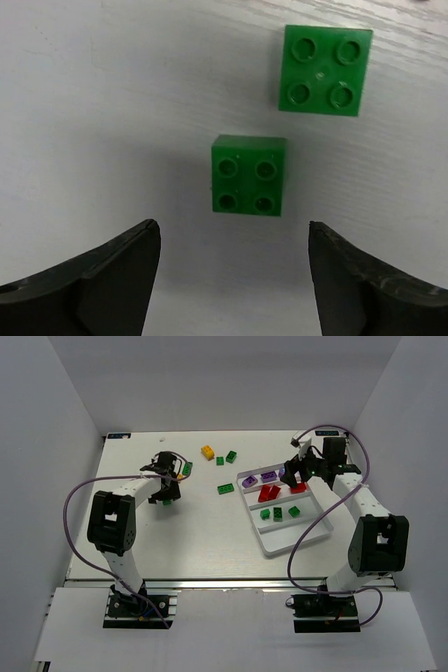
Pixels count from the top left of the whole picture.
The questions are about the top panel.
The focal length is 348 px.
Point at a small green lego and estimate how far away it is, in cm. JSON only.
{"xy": [248, 175], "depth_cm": 14.9}
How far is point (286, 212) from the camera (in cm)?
17.6
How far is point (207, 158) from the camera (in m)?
0.17
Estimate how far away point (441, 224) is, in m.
0.17
